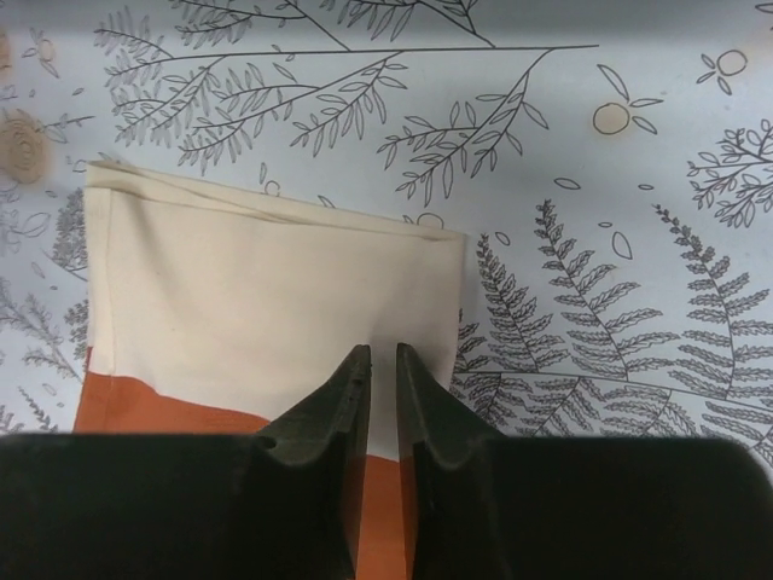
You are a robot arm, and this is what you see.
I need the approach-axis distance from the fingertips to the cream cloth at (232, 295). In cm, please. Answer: about 3 cm
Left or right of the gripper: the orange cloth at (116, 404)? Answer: left
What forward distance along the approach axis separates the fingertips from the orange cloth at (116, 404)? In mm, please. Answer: about 9 mm
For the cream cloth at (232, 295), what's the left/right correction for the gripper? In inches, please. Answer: left: 2 in
